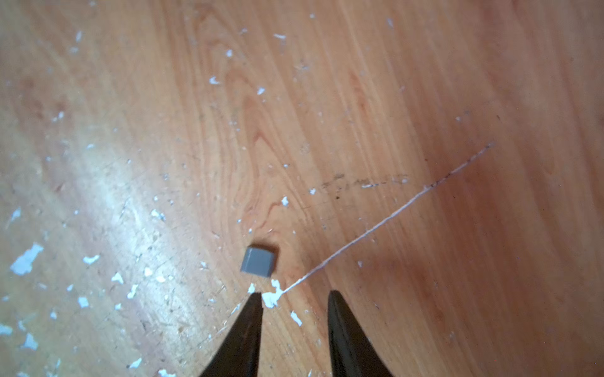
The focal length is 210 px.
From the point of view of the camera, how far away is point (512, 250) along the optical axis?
5.92 inches

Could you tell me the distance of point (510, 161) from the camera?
0.147 m

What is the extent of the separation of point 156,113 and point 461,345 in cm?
24.9

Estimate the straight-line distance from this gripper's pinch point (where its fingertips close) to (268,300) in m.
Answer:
0.048

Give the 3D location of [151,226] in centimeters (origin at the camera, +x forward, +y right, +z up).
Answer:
(12.7, -8.7, -2.4)

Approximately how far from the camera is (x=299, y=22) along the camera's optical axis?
0.428ft

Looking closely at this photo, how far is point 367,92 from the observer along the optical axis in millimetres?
136

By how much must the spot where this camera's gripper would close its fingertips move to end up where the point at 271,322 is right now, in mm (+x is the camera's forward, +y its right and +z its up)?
(41, -17, -32)

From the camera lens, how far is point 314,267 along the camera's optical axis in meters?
0.137

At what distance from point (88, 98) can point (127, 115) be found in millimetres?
23

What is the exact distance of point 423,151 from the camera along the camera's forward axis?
14.1 cm

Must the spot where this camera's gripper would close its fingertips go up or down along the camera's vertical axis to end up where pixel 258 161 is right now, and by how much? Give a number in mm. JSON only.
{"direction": "up", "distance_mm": 64}

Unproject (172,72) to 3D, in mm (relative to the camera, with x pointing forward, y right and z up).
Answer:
(125, -73, 62)

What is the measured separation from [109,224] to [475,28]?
260 millimetres

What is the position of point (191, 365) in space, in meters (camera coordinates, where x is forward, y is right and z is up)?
(0.133, -0.065, -0.106)

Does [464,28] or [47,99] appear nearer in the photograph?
[47,99]

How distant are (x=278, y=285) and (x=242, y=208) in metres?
0.052

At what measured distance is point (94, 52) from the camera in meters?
0.121

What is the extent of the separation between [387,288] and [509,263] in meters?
0.092

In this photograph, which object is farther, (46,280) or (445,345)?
(445,345)

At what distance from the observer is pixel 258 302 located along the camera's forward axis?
0.289 feet

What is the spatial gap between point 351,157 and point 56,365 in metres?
0.213

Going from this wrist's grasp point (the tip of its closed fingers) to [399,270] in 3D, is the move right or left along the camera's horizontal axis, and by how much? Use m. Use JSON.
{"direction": "right", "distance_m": 0.070}

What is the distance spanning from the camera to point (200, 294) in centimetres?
13.1
